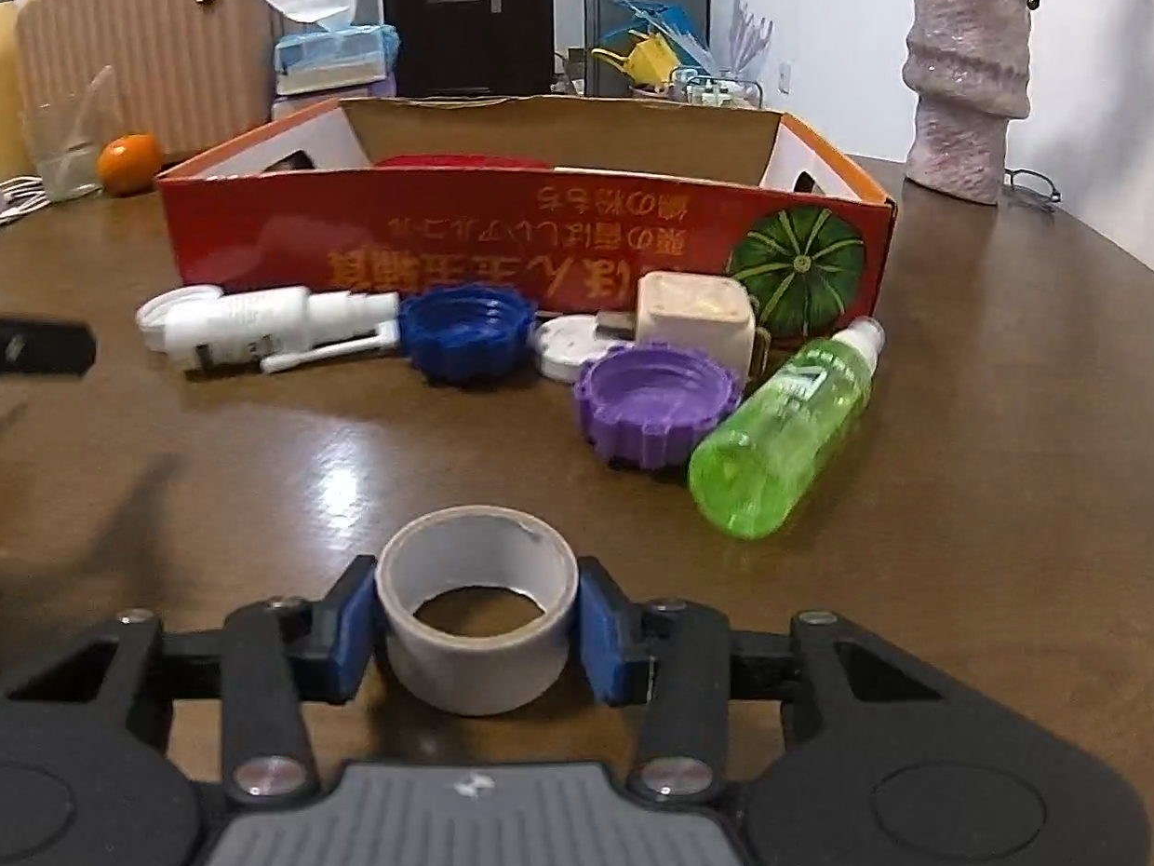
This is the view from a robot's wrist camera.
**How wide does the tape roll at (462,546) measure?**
About 3.4 cm.

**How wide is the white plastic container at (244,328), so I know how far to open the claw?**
About 2.7 cm.

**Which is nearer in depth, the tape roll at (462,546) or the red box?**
The tape roll.

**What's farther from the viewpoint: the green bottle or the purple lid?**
The purple lid.

